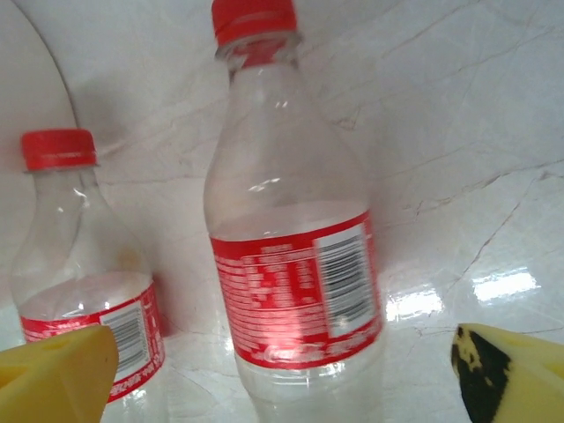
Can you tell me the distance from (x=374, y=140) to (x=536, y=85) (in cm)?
6.0

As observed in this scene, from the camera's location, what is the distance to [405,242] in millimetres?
153

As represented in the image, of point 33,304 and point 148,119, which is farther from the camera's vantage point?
point 148,119

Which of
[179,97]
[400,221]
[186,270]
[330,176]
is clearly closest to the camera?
[330,176]

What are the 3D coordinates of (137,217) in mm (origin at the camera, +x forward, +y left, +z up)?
(198, 80, -3)

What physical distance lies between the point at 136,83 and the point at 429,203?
15.6 centimetres

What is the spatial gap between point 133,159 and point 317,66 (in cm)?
11.0

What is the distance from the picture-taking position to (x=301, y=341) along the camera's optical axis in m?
0.122

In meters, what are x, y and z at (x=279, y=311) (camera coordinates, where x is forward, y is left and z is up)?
(0.121, -0.001, -0.035)

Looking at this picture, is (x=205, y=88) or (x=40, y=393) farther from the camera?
(x=205, y=88)

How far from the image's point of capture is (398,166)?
0.484ft

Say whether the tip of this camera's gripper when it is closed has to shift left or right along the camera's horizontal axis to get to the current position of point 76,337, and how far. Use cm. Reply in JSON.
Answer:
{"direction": "left", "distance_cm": 5.0}

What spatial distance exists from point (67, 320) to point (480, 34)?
0.678ft

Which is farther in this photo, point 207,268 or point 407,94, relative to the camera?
point 207,268

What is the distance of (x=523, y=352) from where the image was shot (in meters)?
0.071

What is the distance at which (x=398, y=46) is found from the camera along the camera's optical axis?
138mm

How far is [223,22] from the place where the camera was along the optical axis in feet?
0.424

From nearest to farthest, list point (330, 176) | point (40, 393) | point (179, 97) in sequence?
point (40, 393) < point (330, 176) < point (179, 97)

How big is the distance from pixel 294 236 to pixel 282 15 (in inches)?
3.25

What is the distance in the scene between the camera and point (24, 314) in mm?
154

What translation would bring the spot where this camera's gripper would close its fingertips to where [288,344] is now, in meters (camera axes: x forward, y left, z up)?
(0.030, -0.002, -0.012)

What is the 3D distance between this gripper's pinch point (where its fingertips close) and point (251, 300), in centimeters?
3.4

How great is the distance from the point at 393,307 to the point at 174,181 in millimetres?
127

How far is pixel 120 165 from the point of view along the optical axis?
19.4 centimetres

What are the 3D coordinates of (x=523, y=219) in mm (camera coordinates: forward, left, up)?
(137, -98, -3)

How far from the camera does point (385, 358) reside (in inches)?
6.57

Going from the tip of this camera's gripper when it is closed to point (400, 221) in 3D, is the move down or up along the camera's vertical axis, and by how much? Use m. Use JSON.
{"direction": "up", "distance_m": 0.031}
